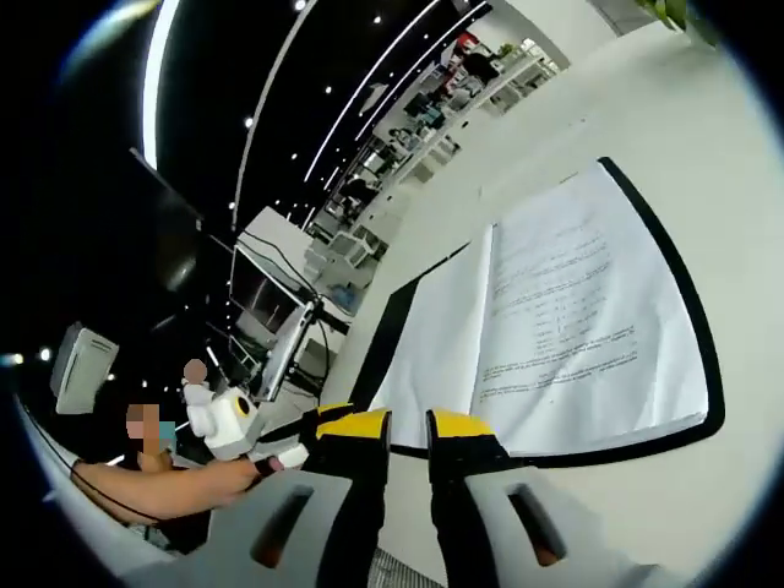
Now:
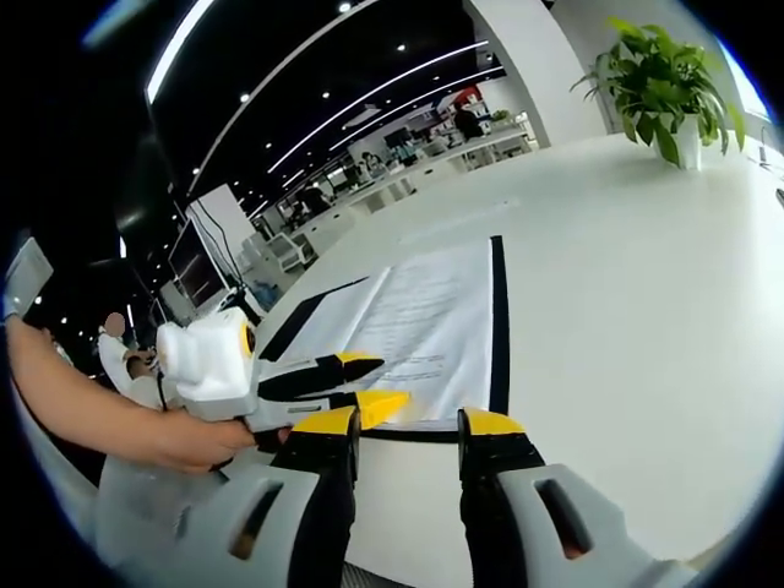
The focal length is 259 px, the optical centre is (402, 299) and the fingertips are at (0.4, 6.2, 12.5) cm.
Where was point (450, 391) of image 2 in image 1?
[662, 381]
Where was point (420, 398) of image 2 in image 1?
[621, 398]
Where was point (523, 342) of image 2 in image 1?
[712, 288]
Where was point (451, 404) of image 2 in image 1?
[670, 401]
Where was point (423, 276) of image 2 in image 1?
[544, 225]
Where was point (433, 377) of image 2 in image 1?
[627, 363]
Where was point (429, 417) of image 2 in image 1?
[646, 423]
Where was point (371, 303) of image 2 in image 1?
[491, 275]
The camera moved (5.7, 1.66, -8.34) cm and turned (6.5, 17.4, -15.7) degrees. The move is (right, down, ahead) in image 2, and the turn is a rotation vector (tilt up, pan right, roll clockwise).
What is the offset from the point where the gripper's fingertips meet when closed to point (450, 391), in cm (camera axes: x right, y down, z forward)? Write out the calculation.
Match in image 1: (662, 381)
Lens distortion: too large to triangulate
Depth ≈ 19.1 cm
Right of the camera ≈ 3.8 cm
Down from the camera ≈ 7.1 cm
From the fingertips = (right, down, depth) - fingertips = (3.8, 7.1, 19.1) - (0.4, 6.2, 12.5) = (3.4, 0.9, 6.6) cm
Between the fingers? no
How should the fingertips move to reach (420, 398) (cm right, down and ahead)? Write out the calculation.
Match in image 1: (621, 398)
Lens distortion: too large to triangulate
Depth ≈ 20.1 cm
Right of the camera ≈ 1.5 cm
Down from the camera ≈ 8.1 cm
From the fingertips = (right, down, depth) - fingertips = (1.5, 8.1, 20.1) - (0.4, 6.2, 12.5) = (1.1, 1.9, 7.6) cm
Between the fingers? no
